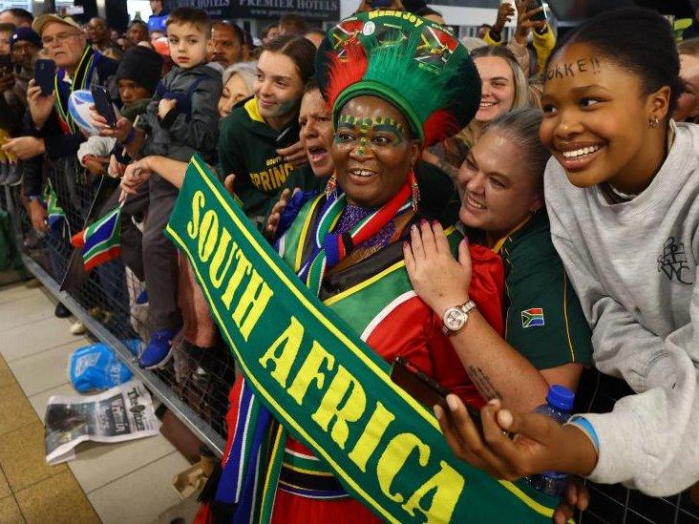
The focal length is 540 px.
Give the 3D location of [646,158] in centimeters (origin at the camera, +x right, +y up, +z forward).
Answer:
(48, 17, 84)

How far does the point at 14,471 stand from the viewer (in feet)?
7.97

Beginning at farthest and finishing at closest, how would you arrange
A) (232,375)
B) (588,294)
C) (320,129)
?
1. (232,375)
2. (320,129)
3. (588,294)

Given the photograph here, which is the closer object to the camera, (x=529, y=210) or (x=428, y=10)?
(x=529, y=210)

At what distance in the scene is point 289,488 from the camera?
1318mm

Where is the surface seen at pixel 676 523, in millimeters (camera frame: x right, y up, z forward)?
(659, -528, 1049)

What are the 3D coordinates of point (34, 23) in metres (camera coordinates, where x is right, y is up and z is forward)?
(-2.09, 1.59, 3.79)

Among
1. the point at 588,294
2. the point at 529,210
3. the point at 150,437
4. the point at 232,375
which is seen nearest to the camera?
the point at 588,294

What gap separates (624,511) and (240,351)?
3.04 feet

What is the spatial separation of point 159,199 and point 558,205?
163 centimetres

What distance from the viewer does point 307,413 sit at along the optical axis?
1191 millimetres

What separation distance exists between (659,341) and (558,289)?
0.21m

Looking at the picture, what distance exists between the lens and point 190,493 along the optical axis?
2.28m

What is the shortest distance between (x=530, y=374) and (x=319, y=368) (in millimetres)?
440

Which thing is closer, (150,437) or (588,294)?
(588,294)

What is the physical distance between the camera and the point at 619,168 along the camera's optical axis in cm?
82

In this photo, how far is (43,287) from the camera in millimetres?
4343

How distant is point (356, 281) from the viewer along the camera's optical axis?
1.15 metres

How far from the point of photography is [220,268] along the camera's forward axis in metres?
1.42

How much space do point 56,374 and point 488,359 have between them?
2945 mm

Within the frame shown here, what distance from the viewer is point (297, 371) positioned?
3.94 feet

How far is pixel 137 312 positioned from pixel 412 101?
218 centimetres

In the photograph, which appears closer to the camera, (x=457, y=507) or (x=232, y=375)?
(x=457, y=507)
